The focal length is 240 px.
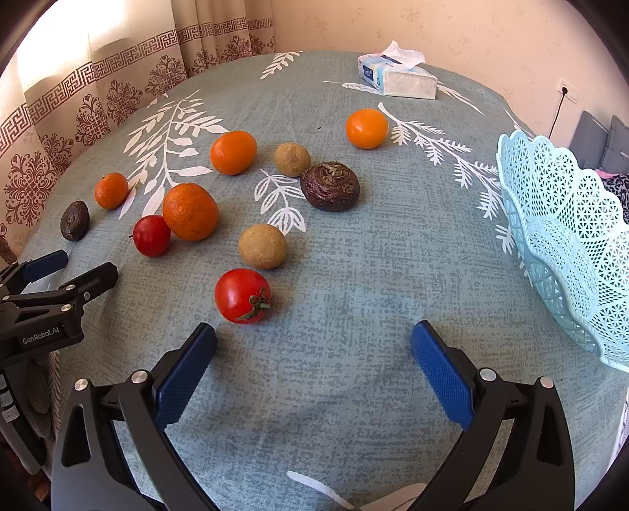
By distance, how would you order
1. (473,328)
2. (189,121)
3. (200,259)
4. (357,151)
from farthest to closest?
1. (189,121)
2. (357,151)
3. (200,259)
4. (473,328)

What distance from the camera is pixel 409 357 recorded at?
0.328ft

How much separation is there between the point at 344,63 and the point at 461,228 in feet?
1.429

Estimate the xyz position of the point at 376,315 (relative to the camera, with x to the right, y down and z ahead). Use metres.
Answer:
(0.032, 0.029, 0.115)

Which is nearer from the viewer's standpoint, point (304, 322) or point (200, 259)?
point (304, 322)

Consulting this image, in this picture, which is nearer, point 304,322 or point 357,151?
point 304,322

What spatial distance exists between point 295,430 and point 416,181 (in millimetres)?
185

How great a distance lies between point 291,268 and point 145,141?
1.024 feet

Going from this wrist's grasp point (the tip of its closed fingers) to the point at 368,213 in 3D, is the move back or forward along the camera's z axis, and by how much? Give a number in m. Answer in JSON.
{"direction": "forward", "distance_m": 0.025}

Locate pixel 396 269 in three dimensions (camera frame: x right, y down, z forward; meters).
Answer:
(0.047, 0.007, 0.130)

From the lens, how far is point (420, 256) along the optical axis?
13.4 cm

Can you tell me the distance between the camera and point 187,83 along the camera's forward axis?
16.01 inches

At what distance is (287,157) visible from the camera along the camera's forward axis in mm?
167

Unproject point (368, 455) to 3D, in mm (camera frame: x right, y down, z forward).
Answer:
(24, 84, 75)

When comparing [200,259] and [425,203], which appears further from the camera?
[425,203]

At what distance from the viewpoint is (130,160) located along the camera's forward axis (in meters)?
0.235

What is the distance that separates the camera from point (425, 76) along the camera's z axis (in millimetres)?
251

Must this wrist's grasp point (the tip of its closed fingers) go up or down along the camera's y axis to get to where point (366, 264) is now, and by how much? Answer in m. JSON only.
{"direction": "up", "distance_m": 0.033}

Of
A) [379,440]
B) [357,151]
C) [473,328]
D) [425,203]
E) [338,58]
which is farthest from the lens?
[338,58]

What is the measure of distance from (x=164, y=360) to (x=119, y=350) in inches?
2.77

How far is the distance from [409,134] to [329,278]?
189mm

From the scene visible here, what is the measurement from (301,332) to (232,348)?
0.035 metres

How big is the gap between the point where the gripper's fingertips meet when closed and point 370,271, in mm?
43

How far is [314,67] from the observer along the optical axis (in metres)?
0.368

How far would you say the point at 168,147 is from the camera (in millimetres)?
236

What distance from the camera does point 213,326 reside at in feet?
0.372

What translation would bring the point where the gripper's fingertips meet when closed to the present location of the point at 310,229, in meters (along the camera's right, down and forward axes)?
(-0.002, -0.054, 0.021)
